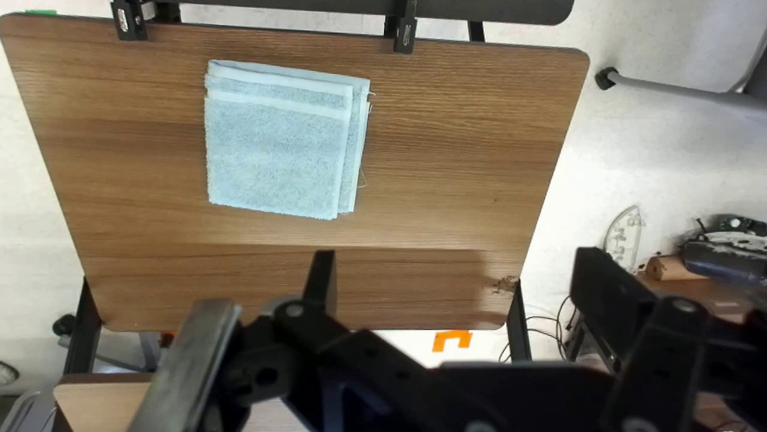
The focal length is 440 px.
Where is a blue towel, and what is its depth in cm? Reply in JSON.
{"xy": [278, 144], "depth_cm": 49.5}
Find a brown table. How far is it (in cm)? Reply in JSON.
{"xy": [437, 150], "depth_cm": 53.1}
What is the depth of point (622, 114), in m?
1.287
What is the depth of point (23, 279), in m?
1.378
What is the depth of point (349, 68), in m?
0.474
